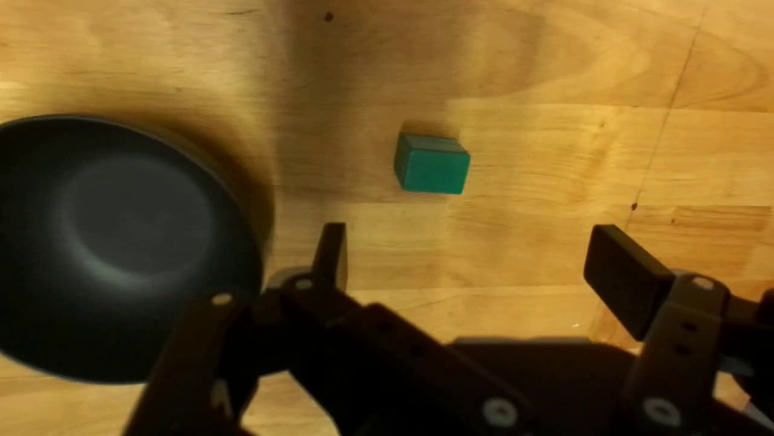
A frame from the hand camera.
Before I do anything, I need to know how wide the green cube at pixel (x=434, y=169) is. Use m. Leave out the unit. 0.050
What's the distance from my viewpoint to the green cube at pixel (x=434, y=169)? Use m. Leave out the unit. 0.282
distance the green cube at pixel (x=434, y=169) and the black bowl at pixel (x=140, y=212)
Use m. Leave out the unit. 0.198
